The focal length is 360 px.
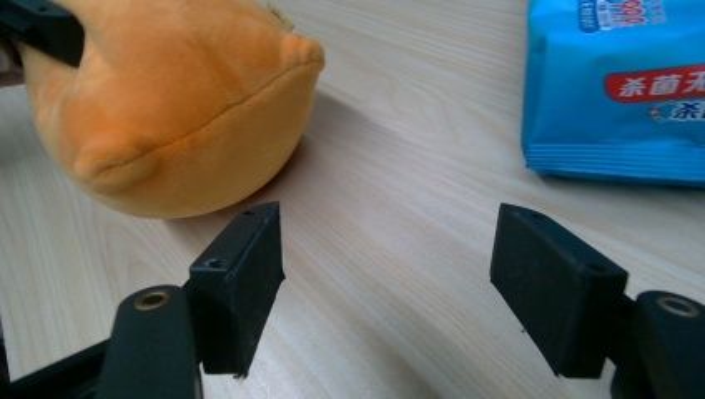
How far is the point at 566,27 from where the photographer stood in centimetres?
13.3

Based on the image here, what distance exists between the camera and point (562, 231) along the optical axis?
0.079m

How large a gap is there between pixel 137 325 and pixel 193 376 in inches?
0.67

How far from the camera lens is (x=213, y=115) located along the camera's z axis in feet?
0.476

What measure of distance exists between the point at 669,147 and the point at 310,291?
14.6 cm

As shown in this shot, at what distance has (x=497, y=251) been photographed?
98 millimetres

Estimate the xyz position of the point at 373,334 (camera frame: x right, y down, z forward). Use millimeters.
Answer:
(8, 53, 141)

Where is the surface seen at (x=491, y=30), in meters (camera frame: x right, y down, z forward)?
(0.093, -0.113, 0.240)

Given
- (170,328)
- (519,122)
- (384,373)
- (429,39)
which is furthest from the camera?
(429,39)

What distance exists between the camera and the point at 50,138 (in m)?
0.147

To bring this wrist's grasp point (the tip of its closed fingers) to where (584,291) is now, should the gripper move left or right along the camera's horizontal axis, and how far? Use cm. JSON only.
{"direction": "right", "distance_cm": 3.3}

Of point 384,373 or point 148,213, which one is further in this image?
point 148,213

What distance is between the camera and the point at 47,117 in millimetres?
150

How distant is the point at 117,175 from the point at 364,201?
0.105 meters

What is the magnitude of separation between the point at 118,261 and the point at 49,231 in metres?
0.072

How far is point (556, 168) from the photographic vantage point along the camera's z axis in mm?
145

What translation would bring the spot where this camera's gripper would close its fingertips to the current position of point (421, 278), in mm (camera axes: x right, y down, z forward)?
(20, 26, 37)

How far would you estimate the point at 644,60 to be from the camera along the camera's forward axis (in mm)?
115

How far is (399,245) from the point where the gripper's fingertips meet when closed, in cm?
5.2

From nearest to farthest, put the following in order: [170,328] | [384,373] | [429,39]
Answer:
[170,328] < [384,373] < [429,39]

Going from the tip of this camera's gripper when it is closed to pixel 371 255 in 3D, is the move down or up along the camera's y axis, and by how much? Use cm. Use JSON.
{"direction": "down", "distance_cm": 1.8}

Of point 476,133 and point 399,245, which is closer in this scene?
point 399,245

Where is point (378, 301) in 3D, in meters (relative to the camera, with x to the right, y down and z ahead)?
(0.011, 0.042, 0.148)

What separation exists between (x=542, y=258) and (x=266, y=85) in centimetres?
12.4

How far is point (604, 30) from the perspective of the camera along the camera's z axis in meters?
0.122

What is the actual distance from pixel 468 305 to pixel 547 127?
2.94 inches

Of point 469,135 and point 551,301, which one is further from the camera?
point 469,135
